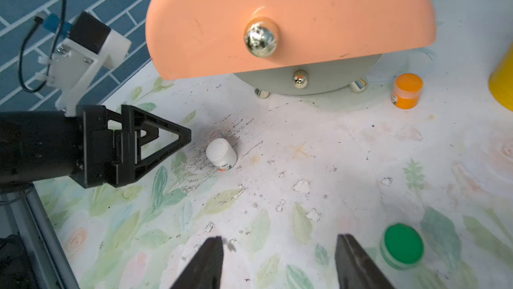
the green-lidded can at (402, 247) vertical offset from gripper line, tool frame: down by 10.4 cm
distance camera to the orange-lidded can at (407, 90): 29.8 cm
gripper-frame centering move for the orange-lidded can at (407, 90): right by 17.1 cm, then down by 2.1 cm
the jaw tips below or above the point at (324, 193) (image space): below
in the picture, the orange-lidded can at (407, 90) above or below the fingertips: above
